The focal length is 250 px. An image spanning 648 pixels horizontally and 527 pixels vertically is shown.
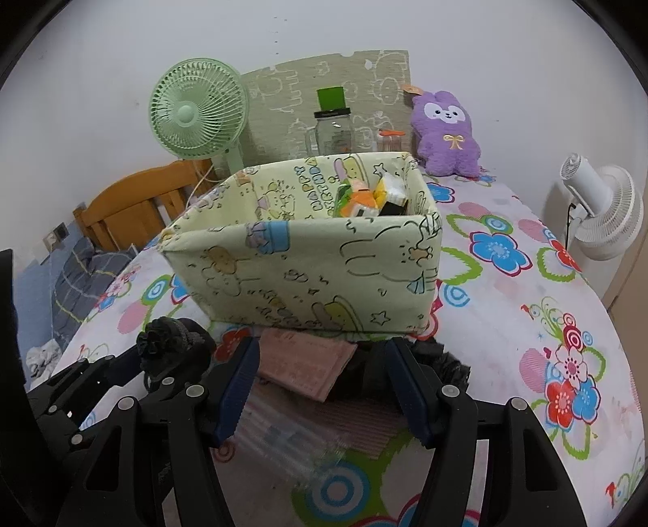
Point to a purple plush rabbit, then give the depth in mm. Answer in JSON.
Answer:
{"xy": [446, 130], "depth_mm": 382}

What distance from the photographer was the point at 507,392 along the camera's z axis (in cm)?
12.4

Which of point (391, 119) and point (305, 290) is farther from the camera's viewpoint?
point (391, 119)

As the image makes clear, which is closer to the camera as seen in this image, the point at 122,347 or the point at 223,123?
the point at 122,347

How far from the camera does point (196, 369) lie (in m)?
0.132

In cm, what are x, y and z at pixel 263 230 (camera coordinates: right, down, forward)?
(-3.3, -2.7, 13.6)

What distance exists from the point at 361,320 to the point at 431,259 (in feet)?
0.220

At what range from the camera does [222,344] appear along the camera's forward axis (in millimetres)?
203

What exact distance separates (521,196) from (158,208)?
3.935 ft

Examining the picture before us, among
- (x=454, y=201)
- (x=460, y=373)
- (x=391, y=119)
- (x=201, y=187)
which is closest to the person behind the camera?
(x=460, y=373)

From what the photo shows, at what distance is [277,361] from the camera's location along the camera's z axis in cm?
15.9

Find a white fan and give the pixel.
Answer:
[600,207]

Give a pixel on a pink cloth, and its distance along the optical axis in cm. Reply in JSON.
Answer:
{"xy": [308, 363], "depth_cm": 14.5}

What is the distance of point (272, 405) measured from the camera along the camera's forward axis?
0.142m

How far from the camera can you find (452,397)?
64 millimetres

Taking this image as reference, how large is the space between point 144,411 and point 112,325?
0.292 m

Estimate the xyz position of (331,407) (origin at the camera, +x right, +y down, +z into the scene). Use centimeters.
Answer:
(0.6, 8.5, 14.9)

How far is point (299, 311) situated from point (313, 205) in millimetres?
144

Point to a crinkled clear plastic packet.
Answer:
[292,438]

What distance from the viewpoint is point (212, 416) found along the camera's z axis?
6.5 centimetres

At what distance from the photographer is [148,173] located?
62.7cm
